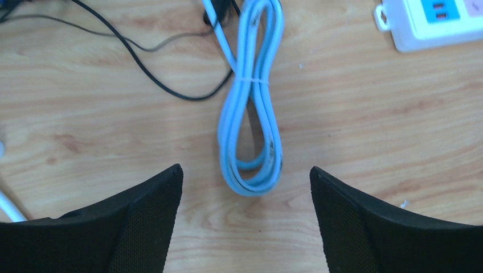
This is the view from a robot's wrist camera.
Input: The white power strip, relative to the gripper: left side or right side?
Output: right
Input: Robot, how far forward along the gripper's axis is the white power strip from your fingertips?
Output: about 14.6 centimetres
